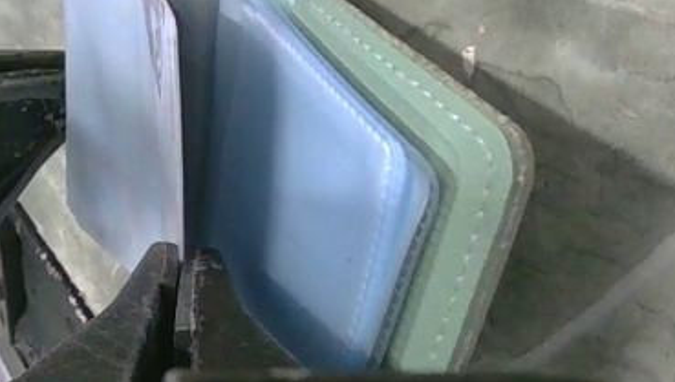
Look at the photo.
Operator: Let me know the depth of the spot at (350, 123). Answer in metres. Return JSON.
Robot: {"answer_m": 0.115}
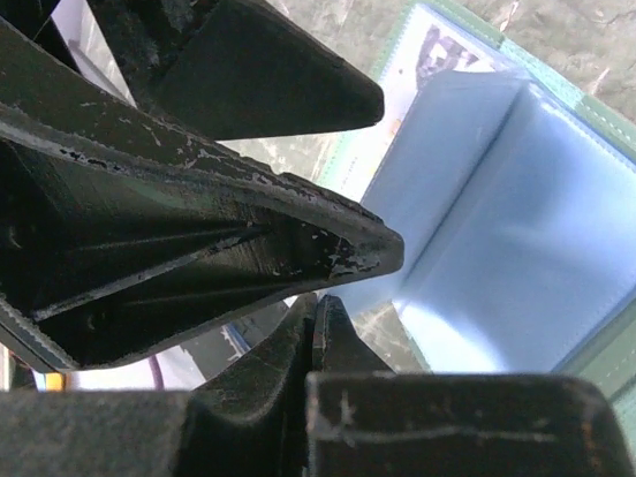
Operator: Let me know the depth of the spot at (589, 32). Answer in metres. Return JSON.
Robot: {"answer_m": 0.152}
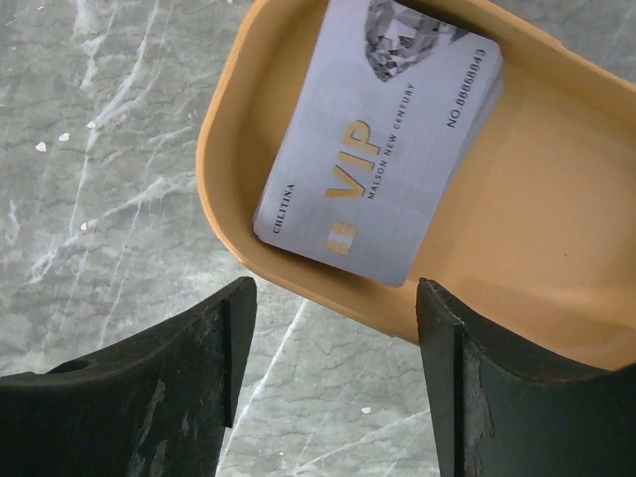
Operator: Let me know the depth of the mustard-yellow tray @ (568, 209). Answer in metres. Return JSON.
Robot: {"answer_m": 0.164}
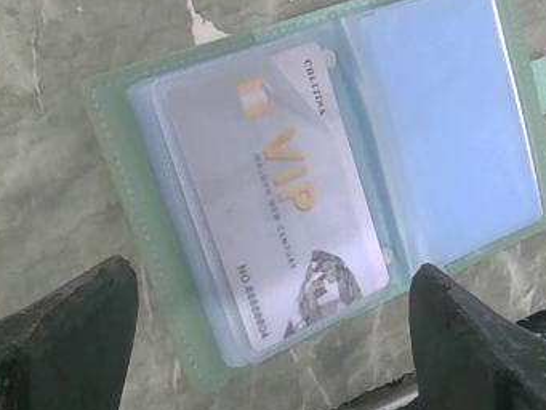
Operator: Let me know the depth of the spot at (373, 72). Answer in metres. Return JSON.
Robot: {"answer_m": 0.227}
